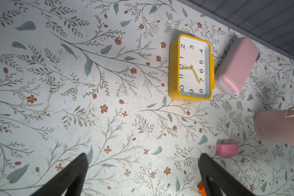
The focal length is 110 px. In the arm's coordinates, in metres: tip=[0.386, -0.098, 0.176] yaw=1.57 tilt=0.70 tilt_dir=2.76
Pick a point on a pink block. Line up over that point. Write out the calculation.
Pink block: at (227, 149)
Where the gripper would land: (122, 133)
Error right in the image ≈ 0.271 m
Error up in the image ≈ -0.049 m
Image right, in the arm's axes = (cos(yaw), sin(yaw)) = (cos(1.57), sin(1.57)) = (0.001, 1.000)
Image up, in the arm's axes = (-sin(yaw), cos(yaw)) = (-1.000, 0.001)
Move = error right × image right + error up × image up = 0.271 × (0.001, 1.000) + (-0.049) × (-1.000, 0.001) = (0.049, 0.271) m
New position = tip + move = (0.386, -0.098) + (0.049, 0.271) = (0.435, 0.173) m
Length of the move = √(0.049² + 0.271²) = 0.275 m
Already lined up (within 0.02 m)? 0.275 ≥ 0.02, so no
